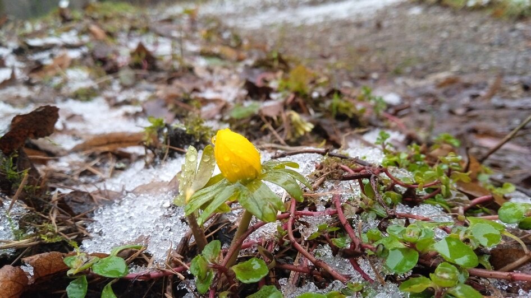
How wide does the hand have to open to take the plant sprout @ (235, 183)? 0.043 meters
I'd like to know the width of the thin branch @ (306, 252). 0.002 meters
Depth of the thin branch @ (306, 252) from the viewer? 0.145 meters
What would you say the width of the small green leaflet @ (195, 173) is? 0.010 meters
